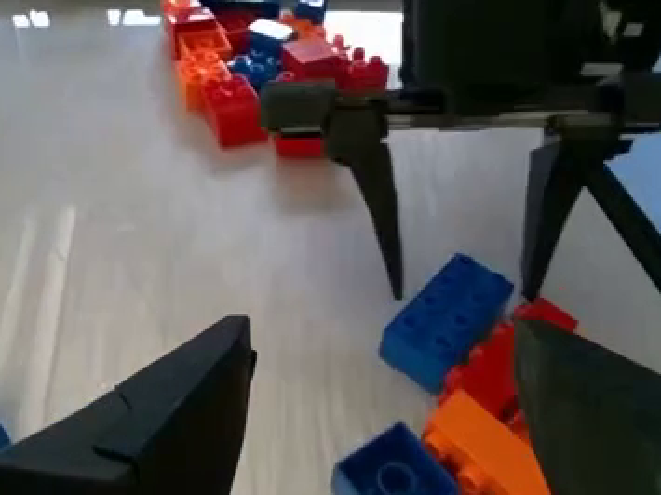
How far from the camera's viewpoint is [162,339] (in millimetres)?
267

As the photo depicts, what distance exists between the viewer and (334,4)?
0.535 m

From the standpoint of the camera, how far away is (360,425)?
247mm

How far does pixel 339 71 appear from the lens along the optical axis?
40.6 cm

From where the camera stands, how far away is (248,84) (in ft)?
1.263

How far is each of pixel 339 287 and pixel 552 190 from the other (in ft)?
0.354

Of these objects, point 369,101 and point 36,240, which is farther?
point 36,240

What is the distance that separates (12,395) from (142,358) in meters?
0.053

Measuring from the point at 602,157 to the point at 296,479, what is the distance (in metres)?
0.176

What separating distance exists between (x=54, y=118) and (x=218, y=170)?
0.119 metres

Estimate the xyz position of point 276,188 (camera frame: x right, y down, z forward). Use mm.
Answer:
(-32, -34, 349)

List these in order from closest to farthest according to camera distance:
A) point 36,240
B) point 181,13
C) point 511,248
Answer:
1. point 36,240
2. point 511,248
3. point 181,13

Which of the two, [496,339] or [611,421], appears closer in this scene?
[611,421]

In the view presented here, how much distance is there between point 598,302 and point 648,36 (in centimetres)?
43.1

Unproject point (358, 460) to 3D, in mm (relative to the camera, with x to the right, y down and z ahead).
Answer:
(10, 75, 214)

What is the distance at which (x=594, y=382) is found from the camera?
0.257 feet

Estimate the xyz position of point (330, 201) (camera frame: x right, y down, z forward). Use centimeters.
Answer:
(0.0, -2.6, 34.6)

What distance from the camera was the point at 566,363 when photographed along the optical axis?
3.36 inches

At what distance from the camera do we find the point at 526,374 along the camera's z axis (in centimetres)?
9.9

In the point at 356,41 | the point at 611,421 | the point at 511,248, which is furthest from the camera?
the point at 356,41

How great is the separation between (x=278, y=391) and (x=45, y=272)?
13.1cm

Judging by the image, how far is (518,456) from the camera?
0.690 feet

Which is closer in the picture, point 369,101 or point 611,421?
point 611,421
